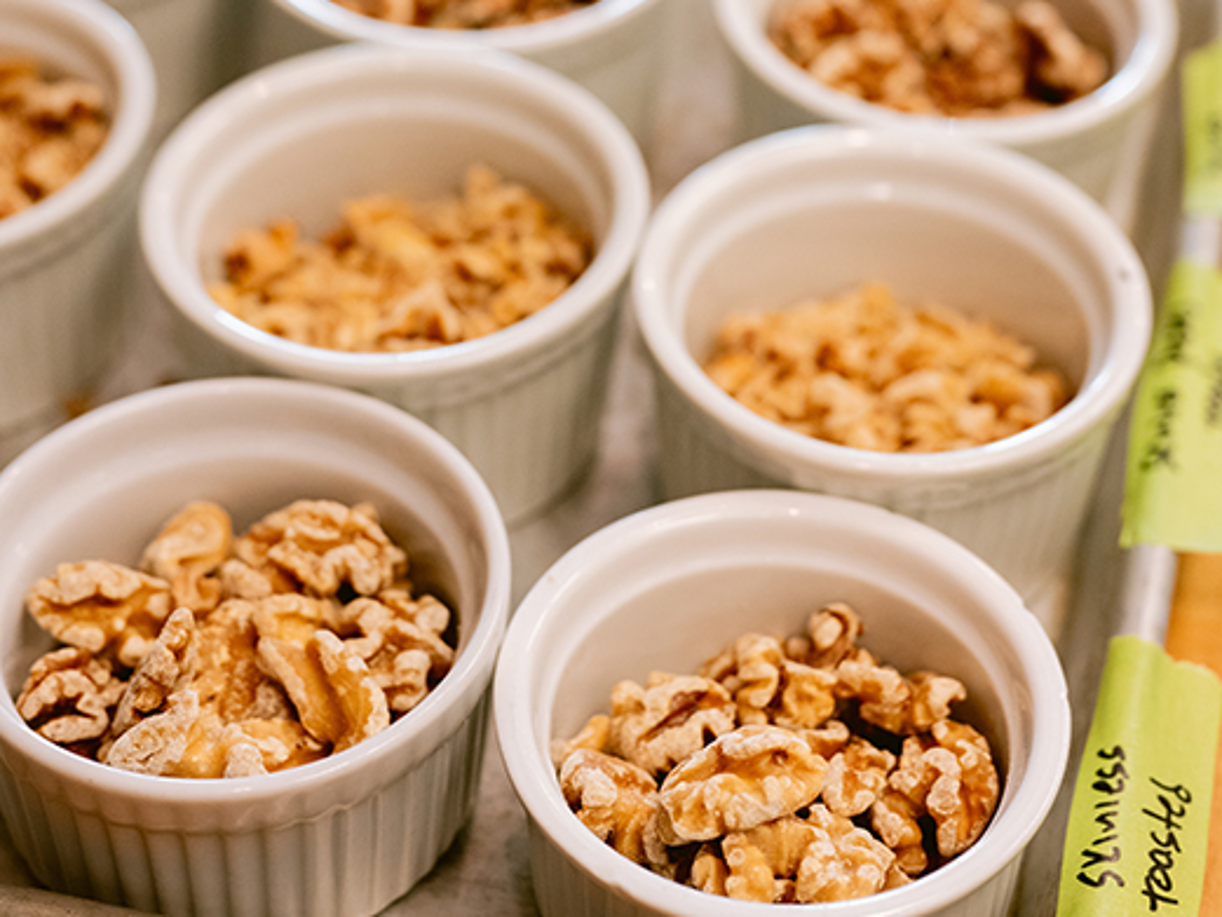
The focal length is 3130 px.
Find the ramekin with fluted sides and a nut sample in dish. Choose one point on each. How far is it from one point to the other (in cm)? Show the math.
Ramekin with fluted sides: at (693, 620), depth ≈ 52.0 cm
Nut sample in dish: at (784, 768), depth ≈ 48.1 cm
Difference across the image ≈ 2.1 cm
Depth difference = 52.0 − 48.1 = 3.9 cm
Total distance = √(difference across the image² + depth difference²) = √(2.1² + 3.9²) = 4.4 cm
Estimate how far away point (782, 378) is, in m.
0.562
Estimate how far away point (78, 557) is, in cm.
52.0
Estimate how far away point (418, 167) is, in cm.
61.7
